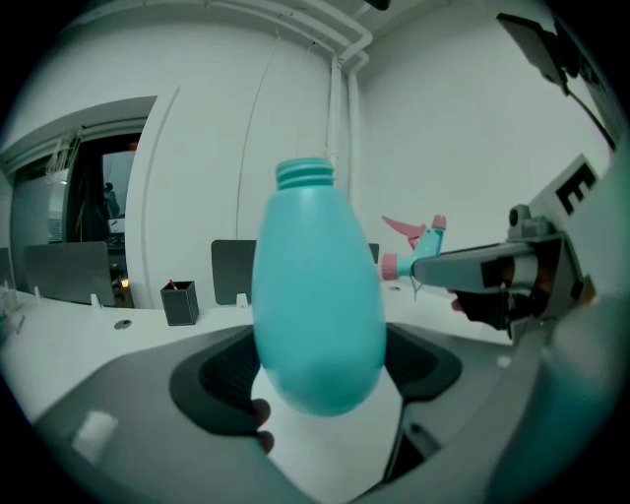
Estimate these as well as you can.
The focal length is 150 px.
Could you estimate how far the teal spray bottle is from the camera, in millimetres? Its depth is about 52 millimeters.
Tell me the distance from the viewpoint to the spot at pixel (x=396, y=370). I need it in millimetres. It's roughly 61 millimeters from the lens.
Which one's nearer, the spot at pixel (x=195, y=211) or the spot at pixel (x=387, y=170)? The closer one is the spot at pixel (x=195, y=211).
